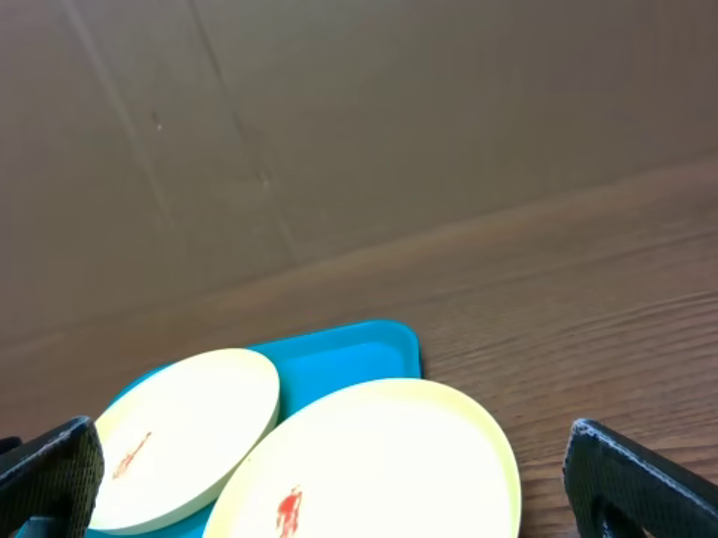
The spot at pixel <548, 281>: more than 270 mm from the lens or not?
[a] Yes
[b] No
[a]
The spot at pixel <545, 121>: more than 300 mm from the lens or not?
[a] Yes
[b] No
[a]
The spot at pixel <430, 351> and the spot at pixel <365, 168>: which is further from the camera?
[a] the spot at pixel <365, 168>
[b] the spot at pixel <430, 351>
[a]
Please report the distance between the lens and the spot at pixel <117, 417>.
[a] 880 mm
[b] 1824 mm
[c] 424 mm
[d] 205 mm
[c]
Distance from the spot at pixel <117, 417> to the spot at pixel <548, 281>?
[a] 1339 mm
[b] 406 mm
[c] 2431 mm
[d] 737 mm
[b]
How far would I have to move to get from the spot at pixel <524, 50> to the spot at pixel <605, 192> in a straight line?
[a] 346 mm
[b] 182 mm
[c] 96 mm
[b]
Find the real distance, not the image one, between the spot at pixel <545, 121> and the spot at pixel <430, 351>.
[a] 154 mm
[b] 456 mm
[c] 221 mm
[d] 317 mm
[d]
